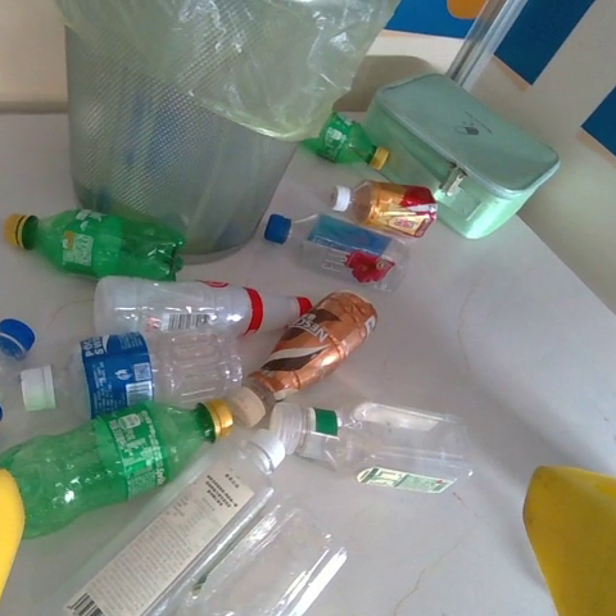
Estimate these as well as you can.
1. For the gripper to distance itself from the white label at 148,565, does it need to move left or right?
Right.
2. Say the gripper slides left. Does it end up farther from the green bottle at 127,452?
No.
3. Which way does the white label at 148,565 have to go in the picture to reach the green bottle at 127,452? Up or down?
Up.
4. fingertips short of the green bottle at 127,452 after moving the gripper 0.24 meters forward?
No.
